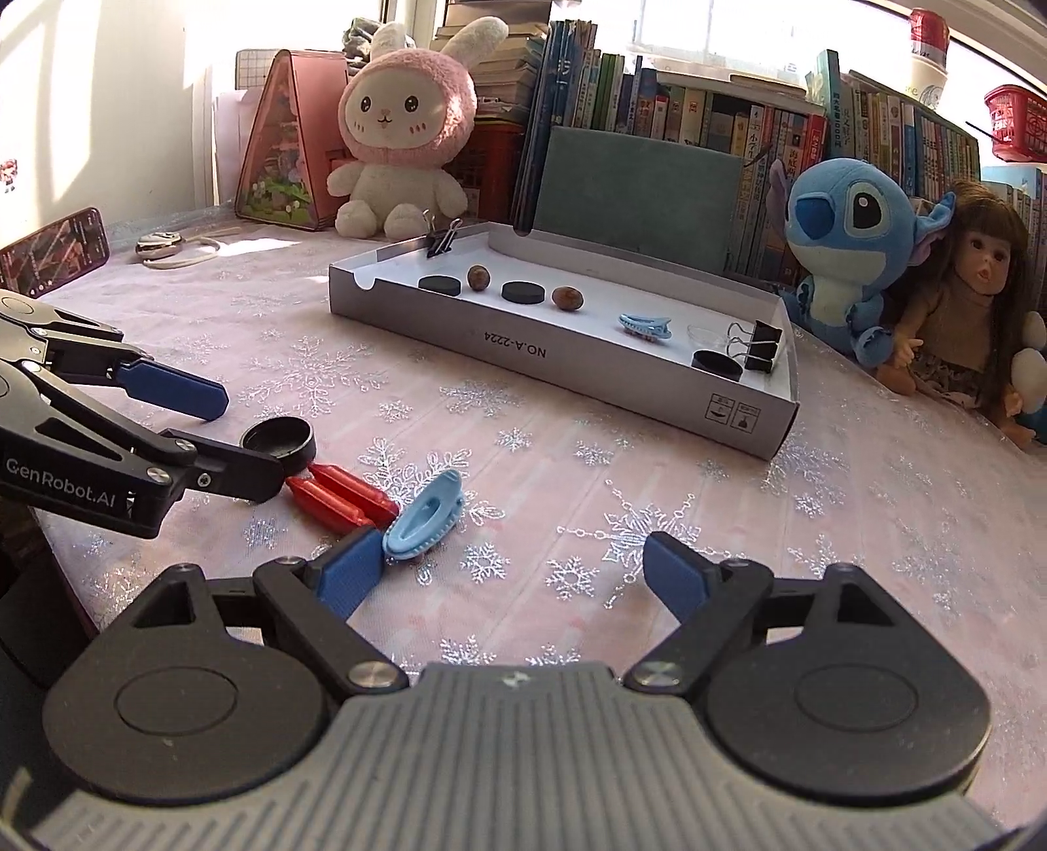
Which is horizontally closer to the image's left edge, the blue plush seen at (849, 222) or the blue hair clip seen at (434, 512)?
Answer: The blue hair clip.
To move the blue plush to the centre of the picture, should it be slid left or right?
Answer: Left.
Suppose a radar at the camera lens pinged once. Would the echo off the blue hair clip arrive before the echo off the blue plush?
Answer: Yes.
